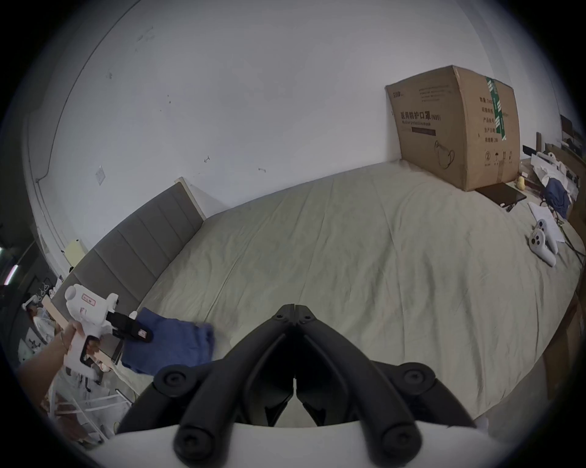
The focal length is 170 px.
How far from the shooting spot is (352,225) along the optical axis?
1.725 feet

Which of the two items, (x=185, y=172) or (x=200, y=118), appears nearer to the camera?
(x=200, y=118)

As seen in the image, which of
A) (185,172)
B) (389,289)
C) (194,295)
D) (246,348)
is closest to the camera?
(246,348)

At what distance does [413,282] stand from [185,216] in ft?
4.087

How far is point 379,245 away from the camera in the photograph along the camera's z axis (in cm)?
41.1

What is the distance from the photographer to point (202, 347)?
31.2 cm

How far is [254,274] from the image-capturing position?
0.490m

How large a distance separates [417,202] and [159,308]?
3.334 ft

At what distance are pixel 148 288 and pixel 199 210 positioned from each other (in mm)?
735

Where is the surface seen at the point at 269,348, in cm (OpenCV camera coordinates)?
(-1.1, 5.1, 6.6)

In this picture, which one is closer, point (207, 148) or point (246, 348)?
point (246, 348)

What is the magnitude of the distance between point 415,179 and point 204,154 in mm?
1246

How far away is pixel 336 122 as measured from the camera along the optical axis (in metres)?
0.873

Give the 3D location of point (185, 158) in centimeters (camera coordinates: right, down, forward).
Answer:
(-76.6, -54.1, 101.0)

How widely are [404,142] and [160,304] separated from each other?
1.487 meters

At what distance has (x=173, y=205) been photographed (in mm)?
948

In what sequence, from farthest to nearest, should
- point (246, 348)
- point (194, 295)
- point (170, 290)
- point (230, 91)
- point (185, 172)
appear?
point (185, 172) → point (230, 91) → point (170, 290) → point (194, 295) → point (246, 348)

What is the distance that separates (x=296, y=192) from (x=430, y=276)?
78.5cm

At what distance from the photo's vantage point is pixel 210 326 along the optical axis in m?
0.374

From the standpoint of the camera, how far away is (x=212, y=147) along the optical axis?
0.978 metres

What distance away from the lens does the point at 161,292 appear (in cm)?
58.1

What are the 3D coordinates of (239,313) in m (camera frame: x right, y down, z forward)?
(-0.130, 0.194, 0.386)

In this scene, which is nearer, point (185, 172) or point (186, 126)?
point (186, 126)
